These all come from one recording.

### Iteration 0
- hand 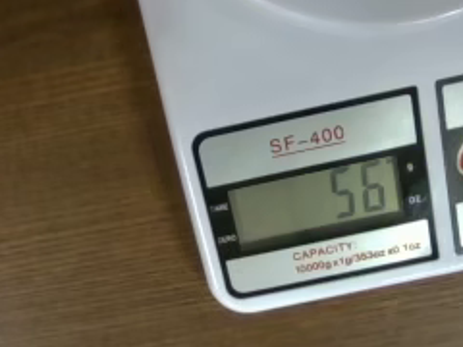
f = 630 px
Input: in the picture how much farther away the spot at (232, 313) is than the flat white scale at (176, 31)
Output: That's about 1.4 inches.
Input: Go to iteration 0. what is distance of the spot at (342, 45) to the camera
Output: Its depth is about 7.2 inches.

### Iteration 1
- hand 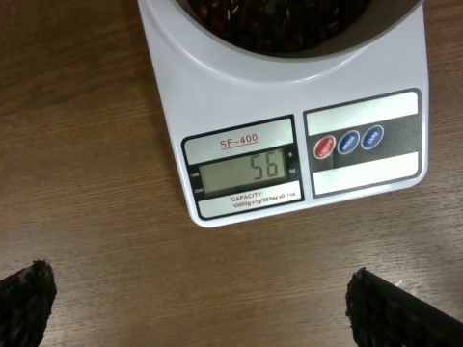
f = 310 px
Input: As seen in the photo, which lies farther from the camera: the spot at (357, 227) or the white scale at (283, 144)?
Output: It would be the spot at (357, 227).
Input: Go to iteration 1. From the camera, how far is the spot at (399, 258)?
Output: That's 9.1 inches.
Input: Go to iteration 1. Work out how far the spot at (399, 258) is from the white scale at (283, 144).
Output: Straight line: 4.8 inches.
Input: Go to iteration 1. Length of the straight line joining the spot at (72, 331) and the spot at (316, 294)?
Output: ~7.3 inches
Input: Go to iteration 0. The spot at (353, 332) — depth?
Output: The depth is 8.6 inches.
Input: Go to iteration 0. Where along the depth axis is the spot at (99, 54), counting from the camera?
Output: Looks like 8.2 inches.
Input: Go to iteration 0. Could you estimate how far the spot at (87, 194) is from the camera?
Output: About 8.5 inches from the camera.
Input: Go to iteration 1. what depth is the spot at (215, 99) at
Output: The spot at (215, 99) sits about 7.1 inches away.
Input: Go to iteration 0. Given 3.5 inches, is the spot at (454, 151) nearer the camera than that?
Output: no
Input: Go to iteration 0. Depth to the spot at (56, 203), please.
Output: 8.5 inches from the camera.
